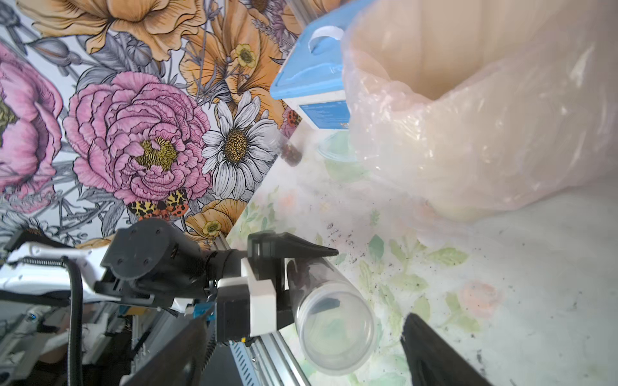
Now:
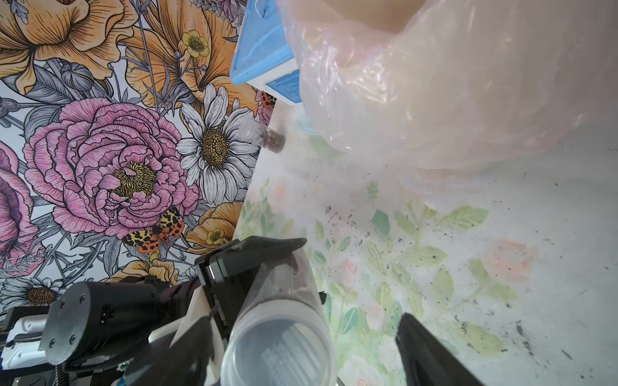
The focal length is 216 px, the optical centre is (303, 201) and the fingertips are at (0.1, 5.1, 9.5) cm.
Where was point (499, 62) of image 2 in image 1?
[492, 135]
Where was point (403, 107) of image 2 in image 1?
[428, 146]
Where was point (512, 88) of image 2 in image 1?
[498, 154]
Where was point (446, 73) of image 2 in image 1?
[460, 133]
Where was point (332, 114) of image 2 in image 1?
[375, 139]
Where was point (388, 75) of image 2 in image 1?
[424, 123]
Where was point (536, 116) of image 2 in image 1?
[512, 178]
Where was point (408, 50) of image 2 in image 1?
[439, 112]
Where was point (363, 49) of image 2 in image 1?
[409, 102]
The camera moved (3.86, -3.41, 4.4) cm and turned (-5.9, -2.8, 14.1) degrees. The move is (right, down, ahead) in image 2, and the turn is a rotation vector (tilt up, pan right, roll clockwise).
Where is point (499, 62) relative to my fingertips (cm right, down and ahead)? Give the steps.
In image 1: (492, 135)
Lens distortion: small
Without the rotation = (492, 135) rotated by (5.9, 2.8, -14.1) degrees = (495, 56)
Parallax in y = 56 - 62 = -6 px, too small to triangulate
Depth ≈ 10.5 cm
Right of the camera ≈ 9.5 cm
Down from the camera ≈ -6.3 cm
From the fingertips = (right, down, depth) - fingertips = (9.5, -6.3, 10.5) - (0.1, 5.1, 9.5) = (9.4, -11.4, 1.0) cm
Is that point where the fingertips would close? no
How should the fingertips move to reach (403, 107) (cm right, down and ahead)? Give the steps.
In image 1: (428, 146)
Lens distortion: small
Without the rotation = (428, 146) rotated by (5.9, 2.8, -14.1) degrees = (426, 87)
Parallax in x = 426 - 403 = 23 px
Pixels from centre = 426 - 303 = 123 px
Depth = (focal length × move right - pixels from centre × move ahead) / parallax = (216 × 3.86 - 123 × 4.4) / 23 = (833.76 - 541.2) / 23 = 292.56 / 23 = 12.7 cm
Right of the camera ≈ 5.9 cm
Down from the camera ≈ -5.2 cm
From the fingertips = (right, down, depth) - fingertips = (5.9, -5.2, 12.7) - (0.1, 5.1, 9.5) = (5.8, -10.3, 3.2) cm
Is that point where the fingertips would close? no
